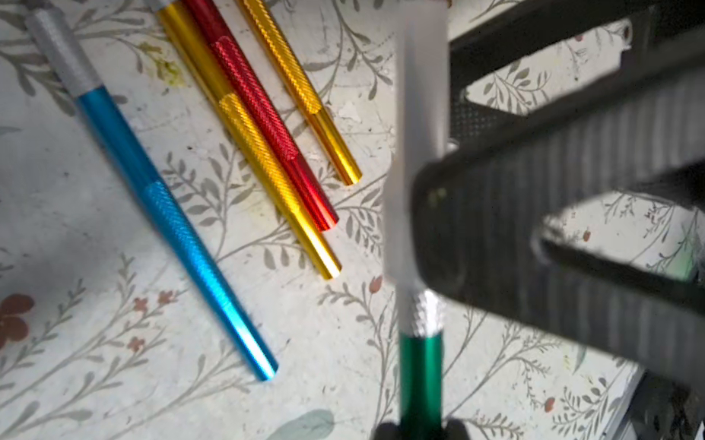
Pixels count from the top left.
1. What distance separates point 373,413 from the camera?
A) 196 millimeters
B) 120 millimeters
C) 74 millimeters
A) 196 millimeters
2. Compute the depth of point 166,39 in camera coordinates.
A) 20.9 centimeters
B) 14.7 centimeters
B) 14.7 centimeters
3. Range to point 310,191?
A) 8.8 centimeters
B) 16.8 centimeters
B) 16.8 centimeters
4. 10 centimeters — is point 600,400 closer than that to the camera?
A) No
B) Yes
A) No
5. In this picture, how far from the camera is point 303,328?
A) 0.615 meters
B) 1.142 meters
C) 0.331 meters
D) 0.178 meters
D) 0.178 meters
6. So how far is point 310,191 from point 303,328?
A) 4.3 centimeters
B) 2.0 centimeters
A) 4.3 centimeters
